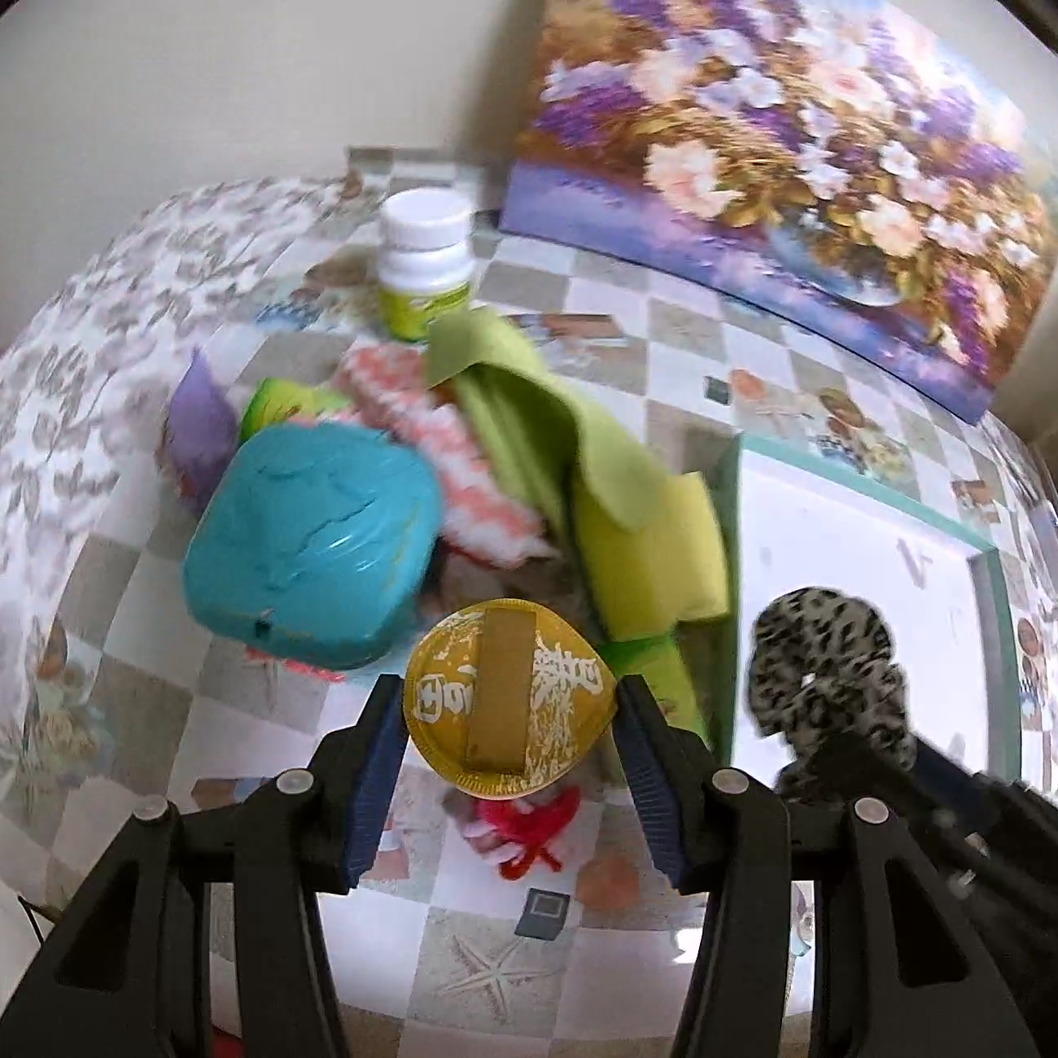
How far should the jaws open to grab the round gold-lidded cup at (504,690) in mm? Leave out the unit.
50
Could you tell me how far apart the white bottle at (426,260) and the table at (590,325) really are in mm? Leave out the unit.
147
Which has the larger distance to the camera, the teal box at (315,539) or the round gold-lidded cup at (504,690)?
teal box
